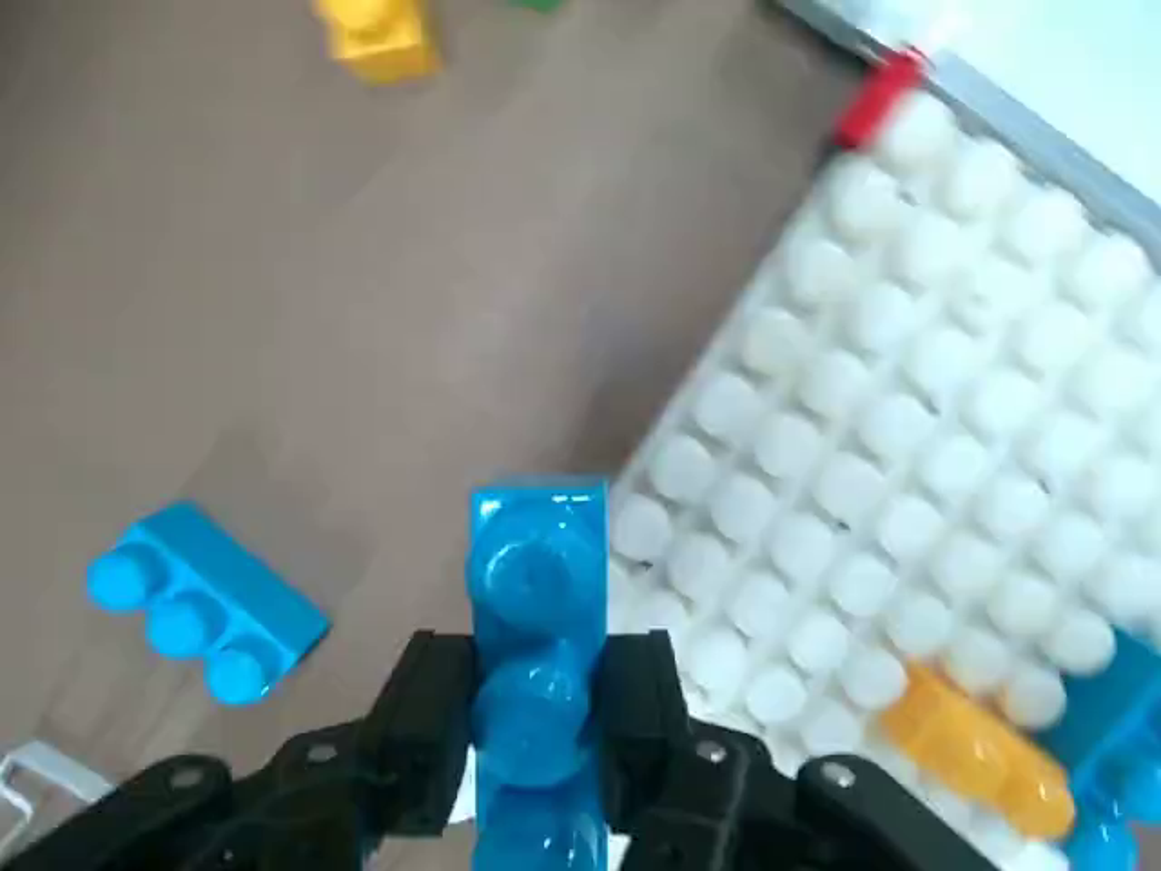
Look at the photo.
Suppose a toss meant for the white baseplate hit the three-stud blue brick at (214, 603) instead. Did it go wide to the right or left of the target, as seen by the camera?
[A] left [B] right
A
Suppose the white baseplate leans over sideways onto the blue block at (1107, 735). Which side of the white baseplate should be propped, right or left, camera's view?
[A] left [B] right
B
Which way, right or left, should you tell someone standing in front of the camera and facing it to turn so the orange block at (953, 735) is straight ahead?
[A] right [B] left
B
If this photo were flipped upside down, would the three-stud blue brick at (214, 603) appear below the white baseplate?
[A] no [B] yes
A
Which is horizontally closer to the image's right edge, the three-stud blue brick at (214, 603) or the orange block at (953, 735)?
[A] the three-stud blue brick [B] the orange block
B
